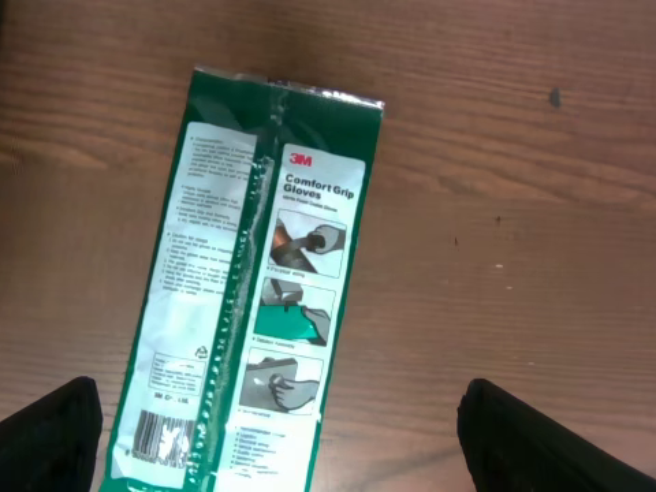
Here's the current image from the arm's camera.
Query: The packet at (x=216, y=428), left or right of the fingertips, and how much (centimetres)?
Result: Left by 4.1 centimeters
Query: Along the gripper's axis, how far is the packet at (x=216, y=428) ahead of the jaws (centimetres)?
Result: 14.5 centimeters
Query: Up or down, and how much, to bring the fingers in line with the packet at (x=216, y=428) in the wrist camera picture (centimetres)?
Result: Down by 17.1 centimeters
